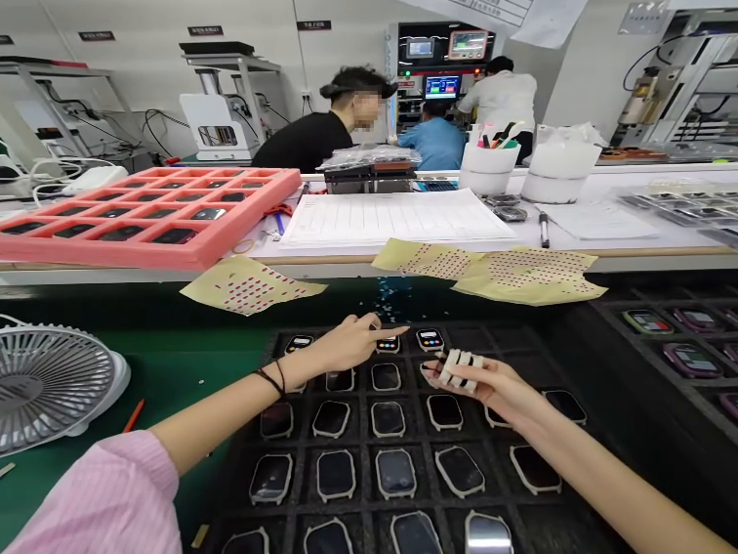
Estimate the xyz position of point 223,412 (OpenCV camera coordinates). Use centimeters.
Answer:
(-13.5, 16.7, 30.7)

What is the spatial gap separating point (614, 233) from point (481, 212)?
6.65 inches

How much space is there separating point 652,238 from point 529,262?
0.162m

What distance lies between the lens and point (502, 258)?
1.235 feet

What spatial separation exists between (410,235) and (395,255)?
0.194ft

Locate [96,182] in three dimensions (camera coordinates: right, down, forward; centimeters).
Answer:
(-51.7, -23.7, 56.9)

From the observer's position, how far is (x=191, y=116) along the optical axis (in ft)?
6.331

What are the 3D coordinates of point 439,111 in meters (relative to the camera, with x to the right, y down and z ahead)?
(0.493, -1.533, 2.040)

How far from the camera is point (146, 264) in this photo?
0.344 m

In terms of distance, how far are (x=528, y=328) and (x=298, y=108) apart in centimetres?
325.0

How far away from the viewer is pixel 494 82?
1937 mm

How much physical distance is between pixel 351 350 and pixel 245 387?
12.4 centimetres

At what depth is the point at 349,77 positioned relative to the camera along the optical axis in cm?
102.3

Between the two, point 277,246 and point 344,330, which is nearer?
point 277,246

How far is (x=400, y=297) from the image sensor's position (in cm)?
65.9

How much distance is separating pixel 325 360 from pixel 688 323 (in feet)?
1.494

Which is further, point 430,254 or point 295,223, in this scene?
point 295,223

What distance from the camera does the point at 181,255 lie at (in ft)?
1.086

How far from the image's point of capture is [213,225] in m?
0.376

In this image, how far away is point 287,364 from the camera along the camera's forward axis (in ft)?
1.171
